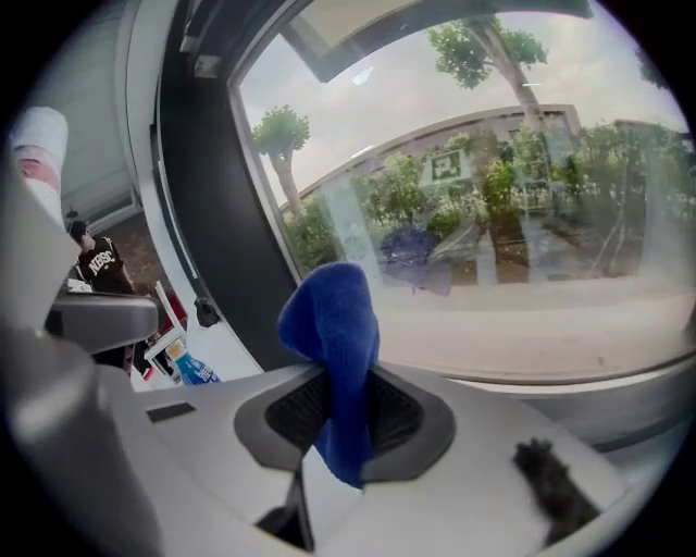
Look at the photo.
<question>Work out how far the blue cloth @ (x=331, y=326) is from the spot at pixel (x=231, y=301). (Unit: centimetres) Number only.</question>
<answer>18.9</answer>
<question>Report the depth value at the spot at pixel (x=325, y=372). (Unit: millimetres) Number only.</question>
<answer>88</answer>
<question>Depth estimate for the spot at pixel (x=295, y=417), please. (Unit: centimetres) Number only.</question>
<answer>6.4</answer>
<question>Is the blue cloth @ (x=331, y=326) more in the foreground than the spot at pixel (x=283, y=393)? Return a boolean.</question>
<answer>False</answer>
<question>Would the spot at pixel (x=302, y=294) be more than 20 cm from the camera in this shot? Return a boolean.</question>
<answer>False</answer>
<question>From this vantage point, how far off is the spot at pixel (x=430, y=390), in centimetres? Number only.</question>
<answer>6.2</answer>
